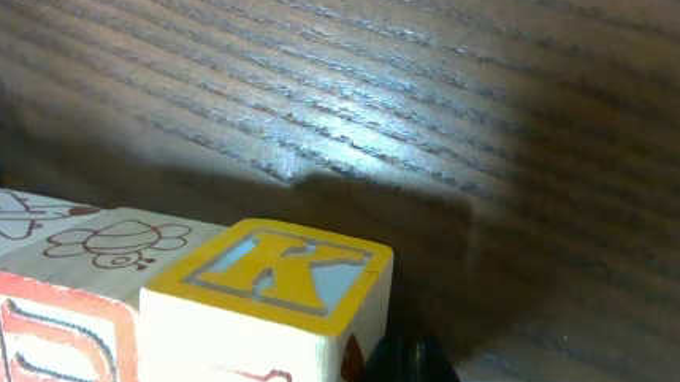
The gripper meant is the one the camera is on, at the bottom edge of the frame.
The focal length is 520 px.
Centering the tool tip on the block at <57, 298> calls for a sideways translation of 0.052 m to the left.
